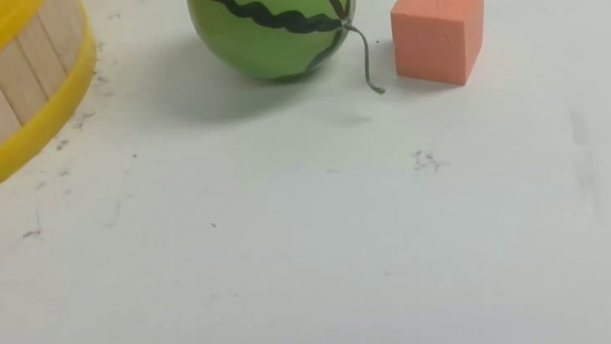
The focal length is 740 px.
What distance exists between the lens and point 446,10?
0.34 m

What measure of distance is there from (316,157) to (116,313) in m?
0.11

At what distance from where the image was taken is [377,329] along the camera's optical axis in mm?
281

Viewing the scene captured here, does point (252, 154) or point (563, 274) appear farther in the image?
point (252, 154)

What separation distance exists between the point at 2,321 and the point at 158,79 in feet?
0.49

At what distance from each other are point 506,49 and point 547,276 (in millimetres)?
144

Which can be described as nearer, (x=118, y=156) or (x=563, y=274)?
(x=563, y=274)

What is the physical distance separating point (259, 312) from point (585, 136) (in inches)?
6.56

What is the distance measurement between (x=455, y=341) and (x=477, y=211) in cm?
6.3

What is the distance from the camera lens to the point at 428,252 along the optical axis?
11.86 inches

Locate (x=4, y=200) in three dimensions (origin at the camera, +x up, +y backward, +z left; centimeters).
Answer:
(-1.3, -35.9, 13.6)

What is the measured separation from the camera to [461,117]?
1.156 feet

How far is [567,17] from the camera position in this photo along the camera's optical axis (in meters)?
0.39

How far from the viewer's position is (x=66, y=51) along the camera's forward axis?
1.266 ft

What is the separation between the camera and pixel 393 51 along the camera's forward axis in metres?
0.40

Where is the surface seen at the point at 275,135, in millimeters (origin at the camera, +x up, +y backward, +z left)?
(18, -363, 14)

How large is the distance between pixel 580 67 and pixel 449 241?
12.9 cm

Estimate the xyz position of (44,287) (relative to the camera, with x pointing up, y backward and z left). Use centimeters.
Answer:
(-4.7, -32.0, 10.5)

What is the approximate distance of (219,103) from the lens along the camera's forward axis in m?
0.39

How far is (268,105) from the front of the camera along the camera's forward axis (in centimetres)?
37.9
